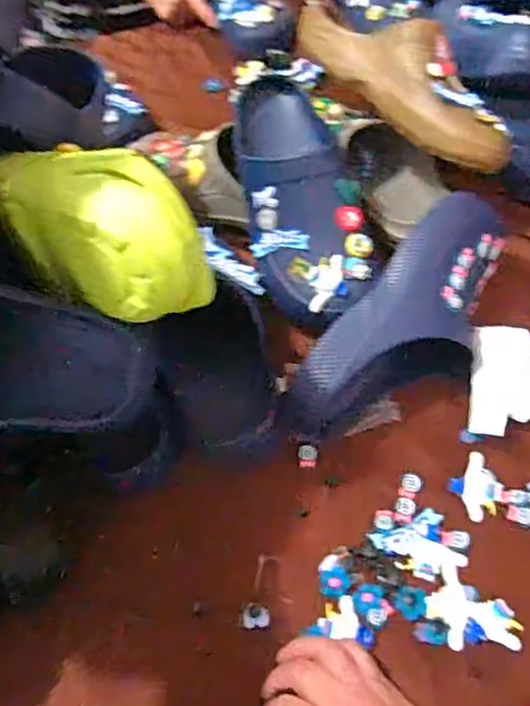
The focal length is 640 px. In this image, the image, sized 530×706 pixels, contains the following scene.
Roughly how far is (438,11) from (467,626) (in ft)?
2.30

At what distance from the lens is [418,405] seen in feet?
1.96

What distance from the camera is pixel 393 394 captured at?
0.60 meters

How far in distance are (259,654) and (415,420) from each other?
24.4 centimetres

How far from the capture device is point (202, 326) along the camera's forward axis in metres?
0.58

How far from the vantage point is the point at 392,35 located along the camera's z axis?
0.67 metres

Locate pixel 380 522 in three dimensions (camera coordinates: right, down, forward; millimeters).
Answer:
(100, 145, 535)

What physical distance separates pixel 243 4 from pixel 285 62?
0.350 feet

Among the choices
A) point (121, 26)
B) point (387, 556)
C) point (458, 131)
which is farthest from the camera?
point (121, 26)

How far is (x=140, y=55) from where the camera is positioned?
1.10 meters

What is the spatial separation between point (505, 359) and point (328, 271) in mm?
191

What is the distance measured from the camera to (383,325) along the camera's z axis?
55.6 cm

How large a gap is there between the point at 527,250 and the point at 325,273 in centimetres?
26.2

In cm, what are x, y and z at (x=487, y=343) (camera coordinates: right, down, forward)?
(21.9, -0.9, 60.3)

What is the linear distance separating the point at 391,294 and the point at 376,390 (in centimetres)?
9.8

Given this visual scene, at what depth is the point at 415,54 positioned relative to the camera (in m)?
0.66

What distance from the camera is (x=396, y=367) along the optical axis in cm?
60.5

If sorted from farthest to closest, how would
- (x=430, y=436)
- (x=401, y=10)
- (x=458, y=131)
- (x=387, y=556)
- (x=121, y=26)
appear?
(x=121, y=26) → (x=401, y=10) → (x=458, y=131) → (x=430, y=436) → (x=387, y=556)

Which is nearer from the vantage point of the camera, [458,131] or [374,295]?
[374,295]

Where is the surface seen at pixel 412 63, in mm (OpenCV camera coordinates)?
(157, -303, 659)

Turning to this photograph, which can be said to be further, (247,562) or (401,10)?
(401,10)

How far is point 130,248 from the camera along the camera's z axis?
0.39 metres

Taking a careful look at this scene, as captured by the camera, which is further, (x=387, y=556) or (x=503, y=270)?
(x=503, y=270)
